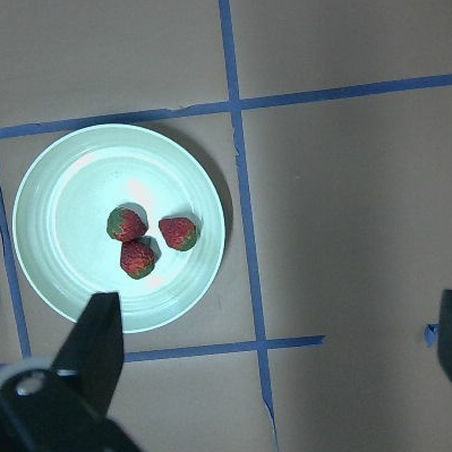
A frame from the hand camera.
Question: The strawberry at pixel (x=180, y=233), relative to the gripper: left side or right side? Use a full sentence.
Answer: The strawberry at pixel (x=180, y=233) lies to the gripper's left.

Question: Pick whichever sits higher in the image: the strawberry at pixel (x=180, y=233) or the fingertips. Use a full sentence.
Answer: The strawberry at pixel (x=180, y=233) is higher in the image.

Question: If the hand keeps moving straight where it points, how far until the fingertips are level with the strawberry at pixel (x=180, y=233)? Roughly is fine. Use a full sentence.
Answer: Only counting the approach direction, the strawberry at pixel (x=180, y=233) is forward of the fingertip plane by 31 cm.

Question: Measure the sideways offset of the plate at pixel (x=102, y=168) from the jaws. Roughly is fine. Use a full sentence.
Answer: The left/right displacement of the plate relative to the tool tip is 15 cm left.

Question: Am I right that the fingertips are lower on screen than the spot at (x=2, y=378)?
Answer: No.

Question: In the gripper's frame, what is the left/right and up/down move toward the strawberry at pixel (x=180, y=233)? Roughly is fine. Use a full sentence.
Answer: In the tool frame, pointing the fingers straight at the strawberry at pixel (x=180, y=233) calls for a shift of 7 cm left and 8 cm down.

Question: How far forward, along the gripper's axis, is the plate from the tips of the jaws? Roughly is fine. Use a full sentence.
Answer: The approach-axis offset between the TCP and the plate is 34 cm.

